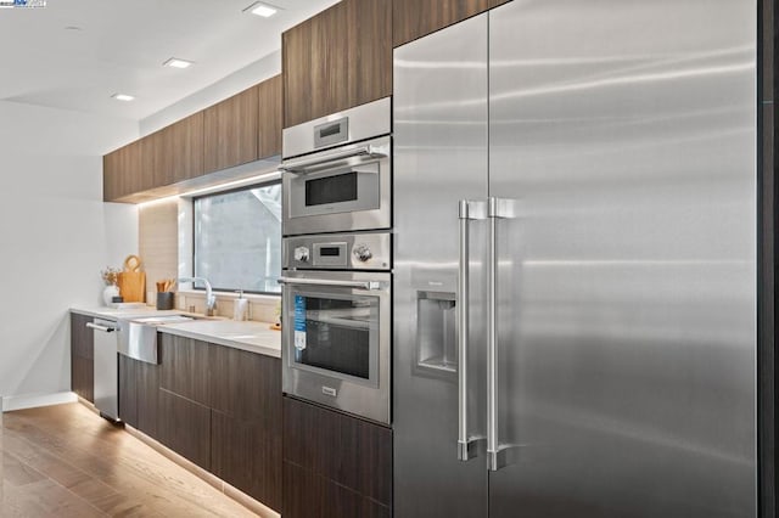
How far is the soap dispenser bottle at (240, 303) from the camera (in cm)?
419.5
